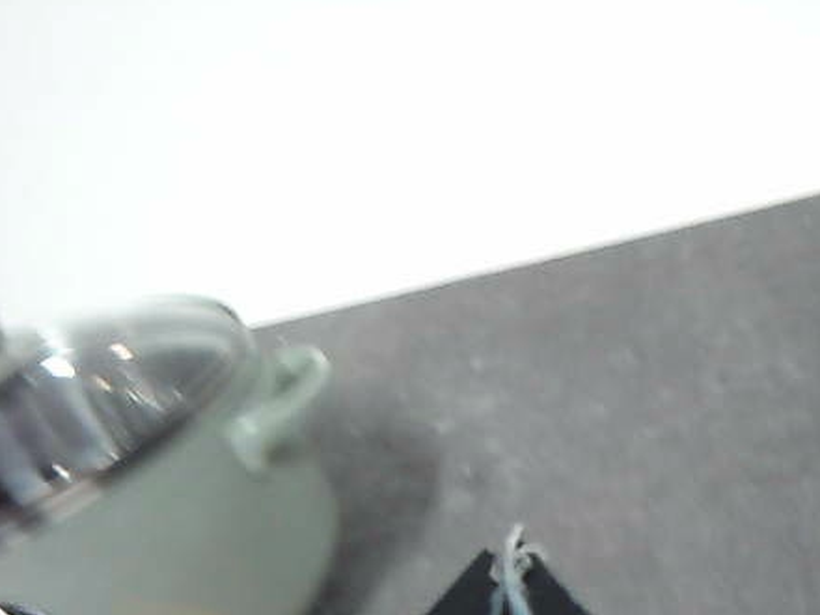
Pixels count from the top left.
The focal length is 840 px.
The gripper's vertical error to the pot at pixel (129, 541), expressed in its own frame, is 91 mm down.
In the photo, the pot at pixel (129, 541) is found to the left of the gripper.
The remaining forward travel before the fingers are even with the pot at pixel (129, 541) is 164 mm.
